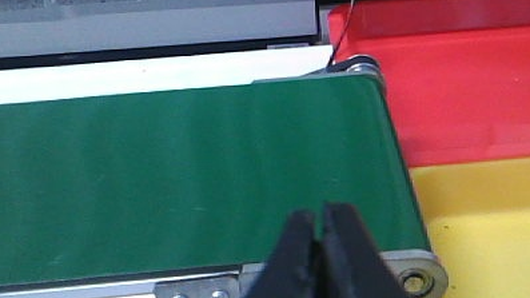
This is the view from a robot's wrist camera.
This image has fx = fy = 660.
If I crop the image to keep only what lies left of the gripper, will the green conveyor belt at (x=146, y=182) still be in the crop?
yes
If the arm reached for the image centre instead of the green conveyor belt at (x=146, y=182), which way would it be off from the green conveyor belt at (x=146, y=182), right or left?
right
